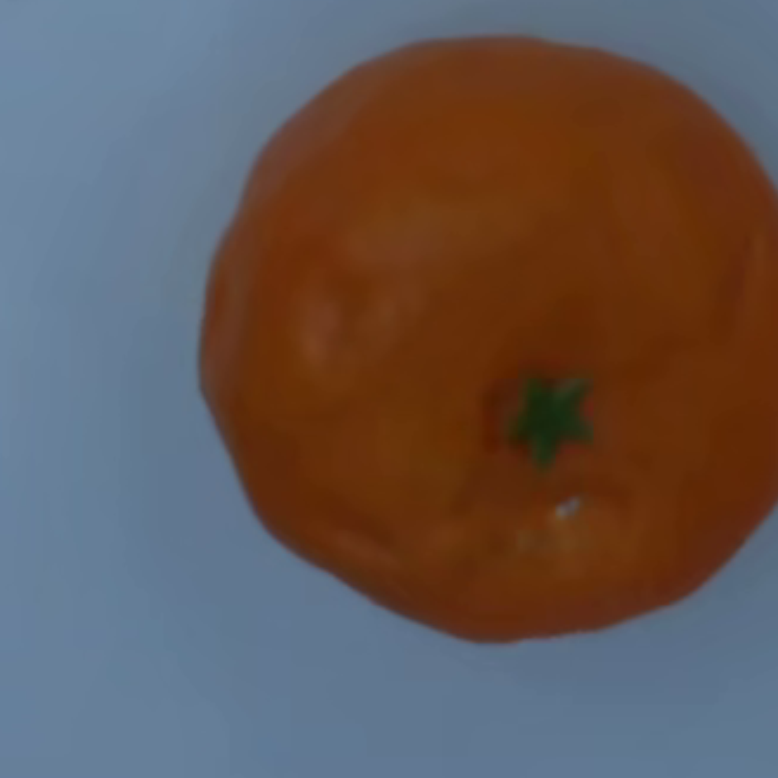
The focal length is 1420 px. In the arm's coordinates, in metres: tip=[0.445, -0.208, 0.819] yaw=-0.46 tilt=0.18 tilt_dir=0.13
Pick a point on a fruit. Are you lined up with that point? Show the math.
Fruit: pixel (507, 334)
Where the gripper would land: (425, 437)
Offset right in the picture ≈ 0.010 m
Offset up in the picture ≈ 0.012 m
Picture right, in the arm's axes = (cos(yaw), sin(yaw)) = (cos(-0.46), sin(-0.46)) = (0.896, -0.444)
Picture up, in the arm's axes = (-sin(yaw), cos(yaw)) = (0.444, 0.896)
Move = offset right × picture right + offset up × picture up = 0.010 × (0.896, -0.444) + 0.012 × (0.444, 0.896) = (0.014, 0.006) m
Goal = tip + move = (0.445, -0.208) + (0.014, 0.006) = (0.459, -0.202) m
Distance to move = √(0.014² + 0.006²) = 0.015 m
Lined up (within 0.02 m)? 0.015 < 0.02, so yes
